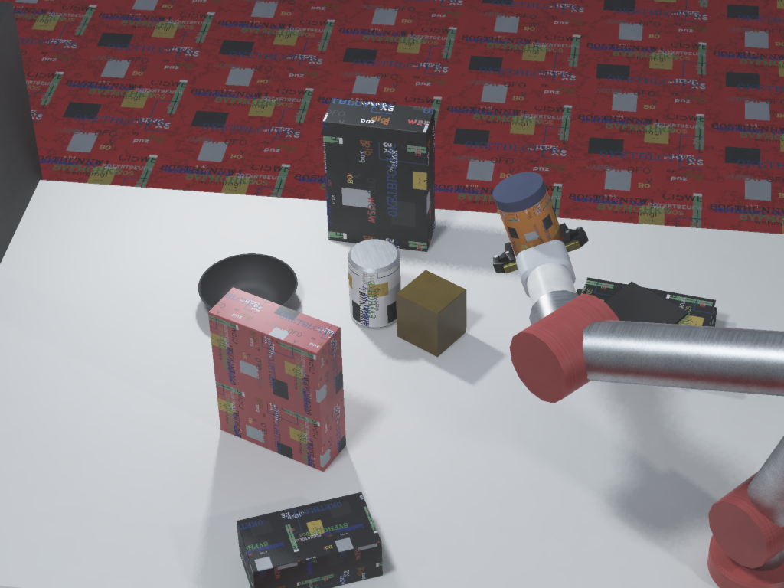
> Nearer to camera: the bottle at (527, 211), or point (439, 203)?
bottle at (527, 211)
> Find the distance between the can at (374, 282) and the camera. Report lengths in m. Roughly is fine.
2.6
> Estimate depth: the box at (431, 312). Report lengths in m. Roughly is fine.
2.6
> What is the depth value of point (739, 373)? Report lengths in m. Roughly is fine.
2.0
> Give me the range from the camera to point (301, 583). Report lengths in m. Roughly is fine.
2.3
> Check whether the distance from the camera to point (365, 536) is below 1 m. (yes/no)
No
> Give me the range from the camera to point (364, 496). Report lengths in m. Roughly is fine.
2.4
> How much farther than point (746, 504) is point (696, 74) from the camera? Report lengths in m. Roughly is fine.
2.3
